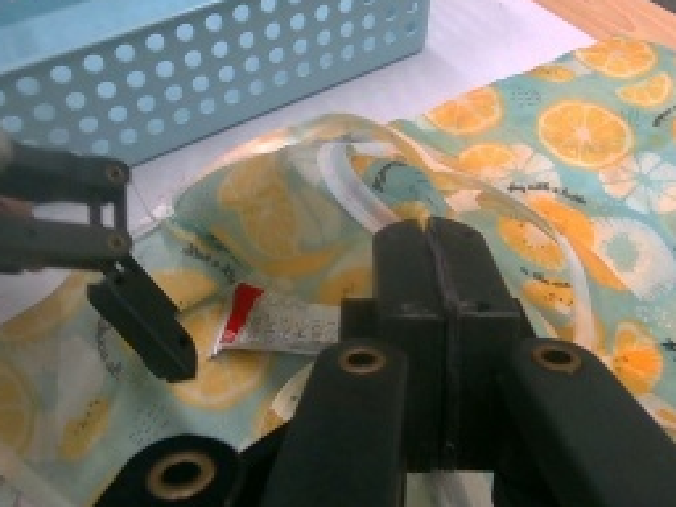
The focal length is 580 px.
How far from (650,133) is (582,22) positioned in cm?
15.3

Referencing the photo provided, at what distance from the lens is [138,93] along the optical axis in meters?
0.289

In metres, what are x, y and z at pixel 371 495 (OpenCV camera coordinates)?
(0.003, 0.021, 0.051)

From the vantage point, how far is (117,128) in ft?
0.983

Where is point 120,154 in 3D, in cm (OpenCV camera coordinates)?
(-11.6, -5.3, 31.2)

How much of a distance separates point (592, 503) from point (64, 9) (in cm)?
48.6

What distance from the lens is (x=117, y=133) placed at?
0.302 meters

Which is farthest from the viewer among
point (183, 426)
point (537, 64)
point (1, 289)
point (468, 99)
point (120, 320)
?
point (537, 64)

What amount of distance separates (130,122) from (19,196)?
138mm

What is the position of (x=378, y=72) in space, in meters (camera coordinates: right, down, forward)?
(0.026, -0.115, 0.360)

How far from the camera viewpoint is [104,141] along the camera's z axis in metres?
0.302

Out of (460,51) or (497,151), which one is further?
(460,51)

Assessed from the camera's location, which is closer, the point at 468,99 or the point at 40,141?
the point at 40,141

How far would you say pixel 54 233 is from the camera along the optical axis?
170 mm

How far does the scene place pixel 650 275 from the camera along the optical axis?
25.1 centimetres

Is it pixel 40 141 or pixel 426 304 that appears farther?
pixel 40 141

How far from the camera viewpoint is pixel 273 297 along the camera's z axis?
244 mm

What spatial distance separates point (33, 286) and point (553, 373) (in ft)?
0.895

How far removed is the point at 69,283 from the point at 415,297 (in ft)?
0.642

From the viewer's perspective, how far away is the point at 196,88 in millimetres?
305

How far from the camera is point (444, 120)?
0.318 metres

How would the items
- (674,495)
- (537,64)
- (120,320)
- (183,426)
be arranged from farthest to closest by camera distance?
(537,64), (183,426), (120,320), (674,495)

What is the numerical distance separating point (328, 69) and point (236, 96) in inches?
2.30
